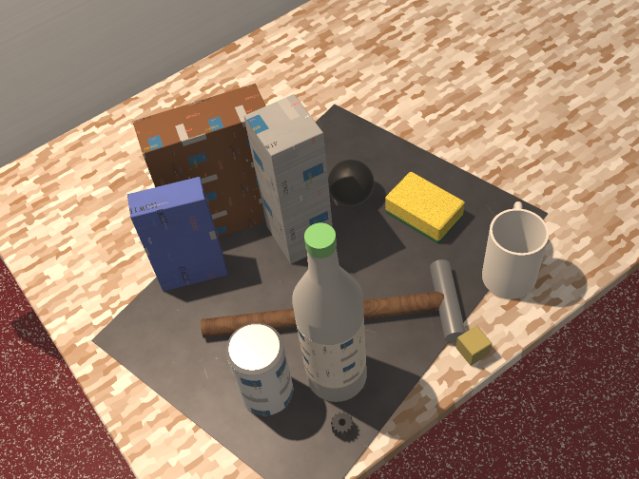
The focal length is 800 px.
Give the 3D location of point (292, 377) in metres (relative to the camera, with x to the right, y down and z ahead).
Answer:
(-0.034, 0.175, 1.007)

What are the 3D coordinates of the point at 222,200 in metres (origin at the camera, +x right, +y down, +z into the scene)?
(-0.131, -0.054, 1.082)

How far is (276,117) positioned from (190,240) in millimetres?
199

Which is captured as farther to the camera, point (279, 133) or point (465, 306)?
point (465, 306)

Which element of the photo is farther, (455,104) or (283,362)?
(455,104)

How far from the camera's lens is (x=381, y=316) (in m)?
1.037

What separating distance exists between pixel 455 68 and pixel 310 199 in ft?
1.435

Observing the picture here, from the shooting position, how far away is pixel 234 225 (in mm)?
1133

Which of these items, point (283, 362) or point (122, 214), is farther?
point (122, 214)

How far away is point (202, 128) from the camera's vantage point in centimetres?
97.9

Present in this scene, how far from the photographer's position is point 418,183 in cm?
112.7

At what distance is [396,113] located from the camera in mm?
1261

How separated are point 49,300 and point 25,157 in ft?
0.941

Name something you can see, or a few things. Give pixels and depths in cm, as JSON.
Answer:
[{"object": "ball", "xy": [351, 182], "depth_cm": 110.7}, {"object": "hammer", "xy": [372, 309], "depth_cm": 102.9}, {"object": "box", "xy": [178, 233], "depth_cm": 100.3}, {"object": "cube", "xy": [474, 345], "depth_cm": 98.5}]

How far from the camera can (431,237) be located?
1109 mm

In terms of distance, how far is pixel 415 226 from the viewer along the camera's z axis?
111.8cm

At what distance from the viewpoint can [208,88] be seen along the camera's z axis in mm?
1324

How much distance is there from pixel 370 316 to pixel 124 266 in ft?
1.187
